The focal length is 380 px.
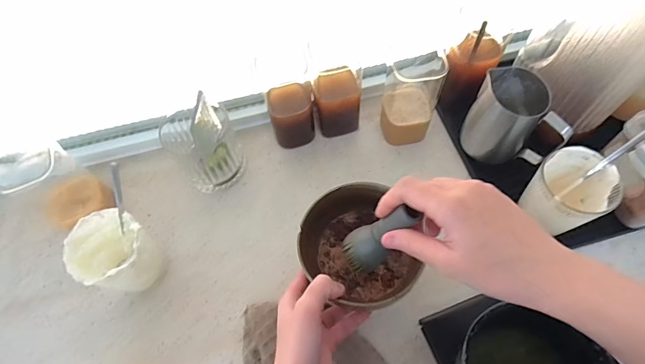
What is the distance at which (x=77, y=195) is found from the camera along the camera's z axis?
0.465 m

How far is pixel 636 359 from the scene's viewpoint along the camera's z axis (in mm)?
221

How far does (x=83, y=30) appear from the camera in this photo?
1538 mm

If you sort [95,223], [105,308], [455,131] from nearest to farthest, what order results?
[95,223] < [105,308] < [455,131]

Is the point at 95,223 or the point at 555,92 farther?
the point at 555,92

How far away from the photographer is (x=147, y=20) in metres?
1.622

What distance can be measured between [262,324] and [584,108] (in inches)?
17.66

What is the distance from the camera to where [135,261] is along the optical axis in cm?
38.6

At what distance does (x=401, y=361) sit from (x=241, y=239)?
9.39 inches

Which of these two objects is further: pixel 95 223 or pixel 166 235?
pixel 166 235

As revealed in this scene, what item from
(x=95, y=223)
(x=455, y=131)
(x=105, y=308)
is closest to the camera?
(x=95, y=223)

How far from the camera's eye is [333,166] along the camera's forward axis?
1.724ft

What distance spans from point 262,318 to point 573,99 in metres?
0.440

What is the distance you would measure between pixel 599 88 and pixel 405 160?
9.13 inches

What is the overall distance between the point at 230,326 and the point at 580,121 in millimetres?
488

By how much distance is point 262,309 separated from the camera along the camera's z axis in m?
0.423

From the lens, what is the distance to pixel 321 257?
41.1 cm

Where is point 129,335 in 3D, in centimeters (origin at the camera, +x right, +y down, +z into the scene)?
(-22.2, 17.7, 43.5)

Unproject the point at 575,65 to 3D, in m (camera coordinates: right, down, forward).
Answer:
(0.283, -0.130, 0.421)

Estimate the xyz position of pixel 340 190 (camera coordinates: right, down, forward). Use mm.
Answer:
(19, 9, 387)

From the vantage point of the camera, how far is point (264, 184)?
518mm

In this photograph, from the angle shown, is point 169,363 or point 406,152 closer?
point 169,363

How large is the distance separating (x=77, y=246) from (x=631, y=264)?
2.054 feet
